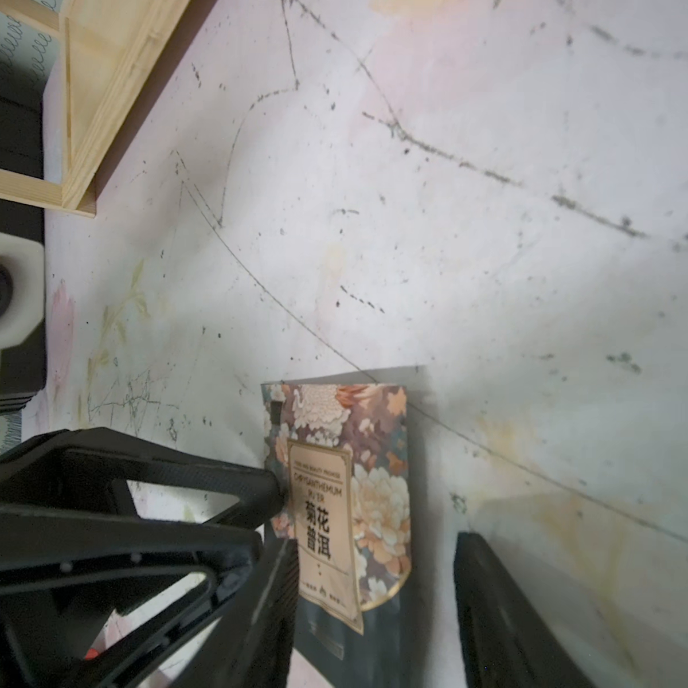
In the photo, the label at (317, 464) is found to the left of the gripper.
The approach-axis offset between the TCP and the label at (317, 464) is 35 mm.
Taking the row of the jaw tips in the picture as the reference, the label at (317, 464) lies above it.
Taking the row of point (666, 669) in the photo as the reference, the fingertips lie above it.
